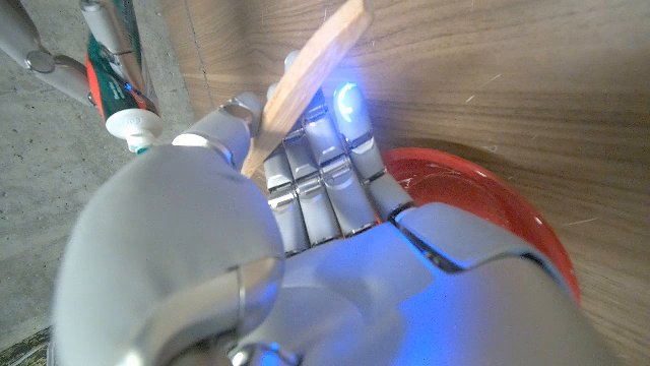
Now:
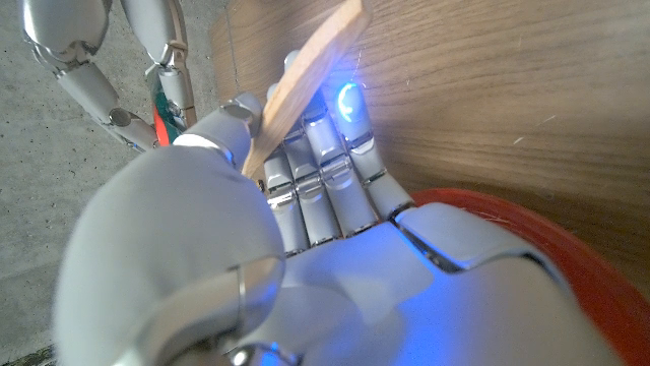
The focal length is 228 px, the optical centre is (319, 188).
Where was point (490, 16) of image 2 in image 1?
out of view
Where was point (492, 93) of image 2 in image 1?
[450, 52]
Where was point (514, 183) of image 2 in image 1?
[467, 137]
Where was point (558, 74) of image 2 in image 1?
[504, 33]
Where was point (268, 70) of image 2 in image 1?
[231, 29]
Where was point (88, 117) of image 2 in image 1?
[24, 91]
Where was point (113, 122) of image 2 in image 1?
moved
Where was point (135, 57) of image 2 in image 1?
[68, 15]
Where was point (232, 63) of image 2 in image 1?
[188, 21]
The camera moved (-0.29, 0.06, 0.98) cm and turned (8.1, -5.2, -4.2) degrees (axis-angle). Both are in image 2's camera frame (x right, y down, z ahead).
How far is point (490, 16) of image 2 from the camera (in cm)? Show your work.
Same point in image 1: out of view, so can't triangulate
Depth by eye ≈ 14.4 cm
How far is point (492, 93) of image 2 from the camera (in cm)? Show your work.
Same point in image 1: (450, 52)
Lens distortion: small, but non-square pixels can throw off triangulation
Depth by eye ≈ 15.0 cm
